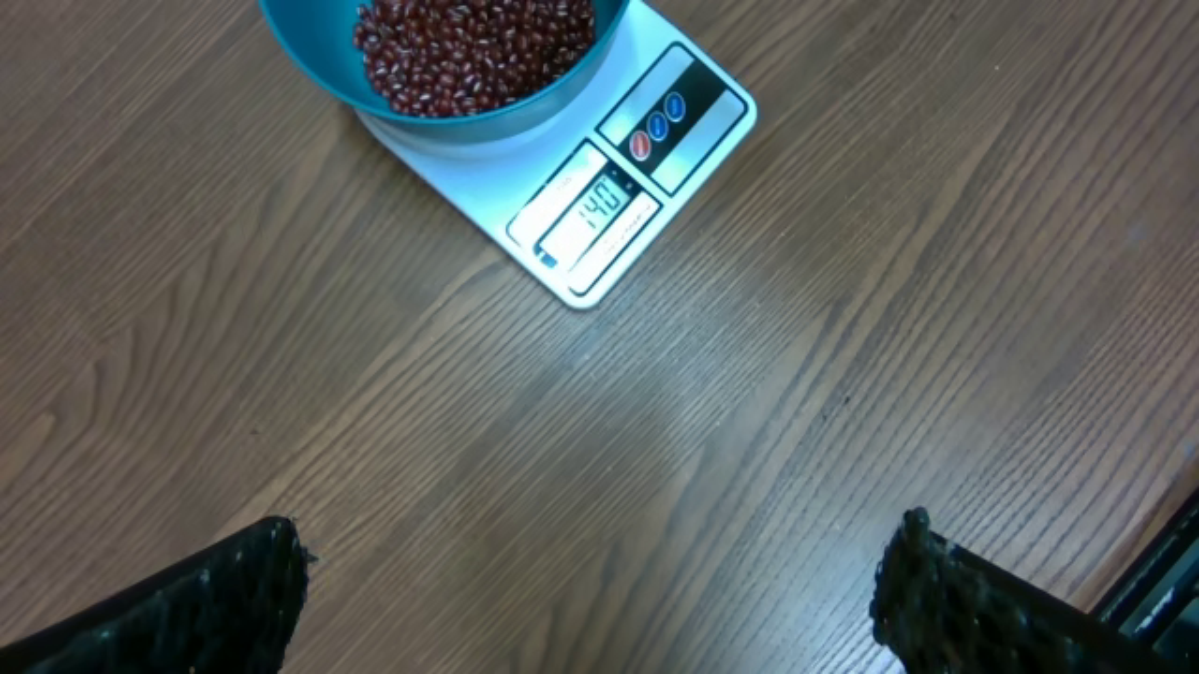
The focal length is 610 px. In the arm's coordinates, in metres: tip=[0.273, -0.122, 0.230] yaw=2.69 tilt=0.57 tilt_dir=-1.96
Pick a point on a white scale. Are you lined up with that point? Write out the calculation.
White scale: at (572, 190)
Going straight down, the gripper lands at: (617, 452)
Gap right in the picture ≈ -0.024 m
Gap up in the picture ≈ 0.138 m
Picture right, in the arm's axes = (cos(yaw), sin(yaw)) = (cos(2.69), sin(2.69)) = (-0.900, 0.436)
Picture up, in the arm's axes = (-sin(yaw), cos(yaw)) = (-0.436, -0.900)
Move = gap right × picture right + gap up × picture up = -0.024 × (-0.900, 0.436) + 0.138 × (-0.436, -0.900) = (-0.039, -0.135) m
Target = tip + move = (0.273, -0.122) + (-0.039, -0.135) = (0.234, -0.257) m
Length of the move = √((-0.039)² + (-0.135)²) = 0.141 m
Lined up (within 0.02 m)? 0.141 ≥ 0.02, so no
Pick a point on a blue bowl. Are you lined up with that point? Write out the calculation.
Blue bowl: at (319, 49)
Going straight down, the gripper lands at: (617, 452)
Gap right in the picture ≈ -0.136 m
Gap up in the picture ≈ 0.185 m
Picture right, in the arm's axes = (cos(yaw), sin(yaw)) = (cos(2.69), sin(2.69)) = (-0.900, 0.436)
Picture up, in the arm's axes = (-sin(yaw), cos(yaw)) = (-0.436, -0.900)
Move = gap right × picture right + gap up × picture up = -0.136 × (-0.900, 0.436) + 0.185 × (-0.436, -0.900) = (0.042, -0.226) m
Target = tip + move = (0.273, -0.122) + (0.042, -0.226) = (0.315, -0.348) m
Length of the move = √(0.042² + (-0.226)²) = 0.230 m
Lined up (within 0.02 m)? 0.230 ≥ 0.02, so no
